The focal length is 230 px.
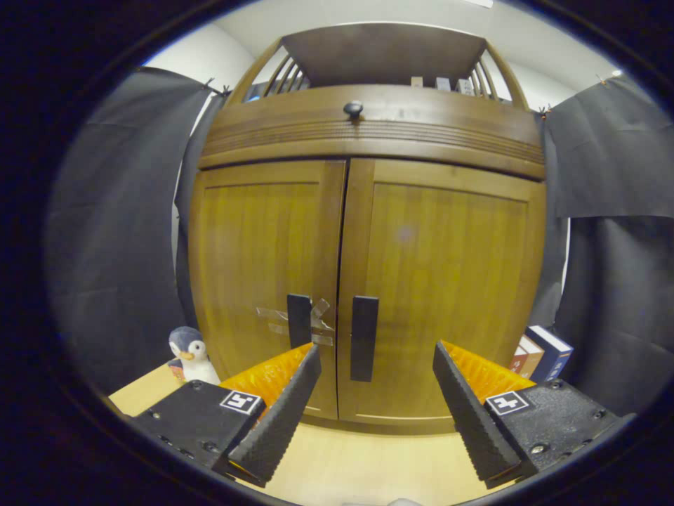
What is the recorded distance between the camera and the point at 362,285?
0.909 feet

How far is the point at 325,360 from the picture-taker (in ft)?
1.013

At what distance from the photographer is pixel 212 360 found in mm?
378

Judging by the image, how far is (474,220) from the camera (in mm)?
231

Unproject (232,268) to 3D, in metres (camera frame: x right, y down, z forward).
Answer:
(-0.165, 0.026, 0.321)

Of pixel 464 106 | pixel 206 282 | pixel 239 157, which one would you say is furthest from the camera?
pixel 206 282

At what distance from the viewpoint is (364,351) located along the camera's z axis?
255mm

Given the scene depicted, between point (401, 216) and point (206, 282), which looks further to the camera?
point (206, 282)

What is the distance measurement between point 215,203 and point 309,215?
0.172 meters

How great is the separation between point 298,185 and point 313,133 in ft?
0.282

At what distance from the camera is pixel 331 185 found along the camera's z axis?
10.71 inches

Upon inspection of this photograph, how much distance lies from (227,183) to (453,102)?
362 millimetres

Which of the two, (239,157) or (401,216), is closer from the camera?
(401,216)

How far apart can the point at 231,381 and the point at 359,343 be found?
7.56 inches

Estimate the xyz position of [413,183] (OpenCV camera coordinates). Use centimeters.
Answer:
(8.9, -9.7, 24.6)

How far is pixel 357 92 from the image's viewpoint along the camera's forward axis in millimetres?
245

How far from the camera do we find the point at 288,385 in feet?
0.314

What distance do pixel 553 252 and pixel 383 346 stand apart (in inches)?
38.27

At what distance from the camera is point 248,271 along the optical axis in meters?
0.315

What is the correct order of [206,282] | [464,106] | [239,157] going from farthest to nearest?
1. [206,282]
2. [239,157]
3. [464,106]

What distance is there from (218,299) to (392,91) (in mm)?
456

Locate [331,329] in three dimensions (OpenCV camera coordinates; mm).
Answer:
(-10, 120, 296)

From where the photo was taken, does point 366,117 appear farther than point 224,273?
No
